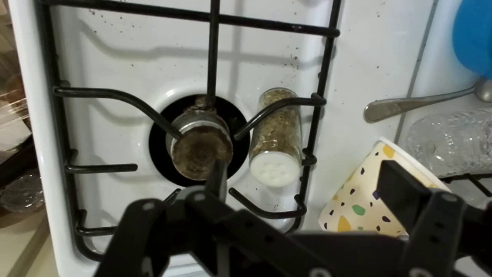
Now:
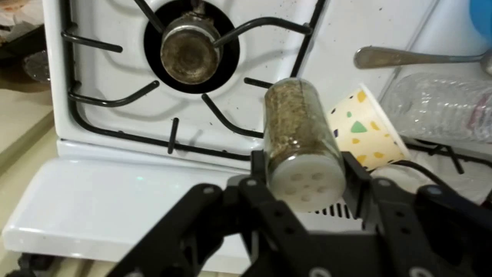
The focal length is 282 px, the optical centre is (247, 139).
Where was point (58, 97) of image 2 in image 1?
[60, 235]
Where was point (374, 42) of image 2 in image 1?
[379, 96]
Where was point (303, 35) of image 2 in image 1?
[314, 106]
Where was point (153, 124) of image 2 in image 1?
hidden
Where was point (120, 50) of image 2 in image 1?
[134, 168]
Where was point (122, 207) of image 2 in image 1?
out of view
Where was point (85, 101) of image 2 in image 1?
[97, 234]
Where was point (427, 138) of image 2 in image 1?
[454, 174]
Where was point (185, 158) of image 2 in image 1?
hidden
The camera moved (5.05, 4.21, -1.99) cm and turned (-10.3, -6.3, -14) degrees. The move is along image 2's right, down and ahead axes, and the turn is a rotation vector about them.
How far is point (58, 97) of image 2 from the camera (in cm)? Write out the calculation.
In image 1: (60, 235)
Lens distortion: small
Without the rotation = (60, 235) rotated by (10.3, 6.3, 14) degrees = (96, 138)
Disparity in y = 138 - 97 = 41 px
Pixels from centre = 138 - 139 = -1 px
Depth = (focal length * move down - pixels from centre * move ahead) / disparity = (282 * 4.21 - (-1) * (-1.99)) / 41 = (1187.22 - 1.99) / 41 = 1185.23 / 41 = 28.9 cm
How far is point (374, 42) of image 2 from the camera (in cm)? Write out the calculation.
In image 1: (379, 96)
Lens distortion: small
Without the rotation = (379, 96) rotated by (10.3, 6.3, 14) degrees = (438, 79)
Disparity in x = 438 - 374 = 64 px
Pixels from centre = 438 - 247 = 191 px
Depth = (focal length * move right - pixels from centre * move ahead) / disparity = (282 * 5.05 - 191 * (-1.99)) / 64 = (1424.1 - (-380.09)) / 64 = 1804.19 / 64 = 28.2 cm
